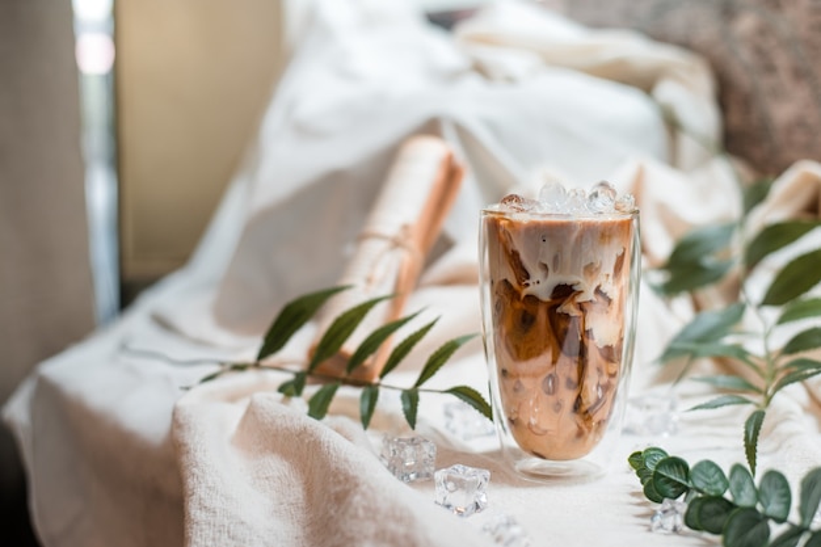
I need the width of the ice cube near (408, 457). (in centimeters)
Approximately 2.4cm.
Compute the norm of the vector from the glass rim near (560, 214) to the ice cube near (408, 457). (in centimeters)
~14.9cm
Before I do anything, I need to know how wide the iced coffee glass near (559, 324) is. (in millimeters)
78mm
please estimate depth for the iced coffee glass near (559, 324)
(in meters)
Estimated at 0.749m.
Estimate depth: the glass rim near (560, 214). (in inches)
Close to 29.0in.
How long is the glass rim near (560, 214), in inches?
About 3.3in, I think.
